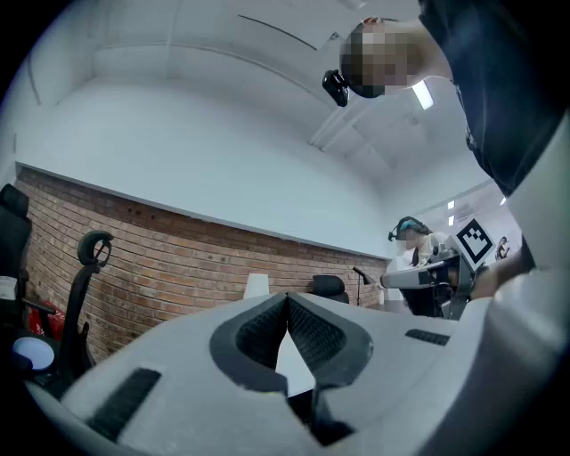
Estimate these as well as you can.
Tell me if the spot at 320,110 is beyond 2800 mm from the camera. no
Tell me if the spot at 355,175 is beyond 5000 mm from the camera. no
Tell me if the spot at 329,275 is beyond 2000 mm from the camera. no
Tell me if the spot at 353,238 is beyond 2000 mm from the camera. no
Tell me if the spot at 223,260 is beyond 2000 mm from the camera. no
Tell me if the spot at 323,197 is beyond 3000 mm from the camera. no
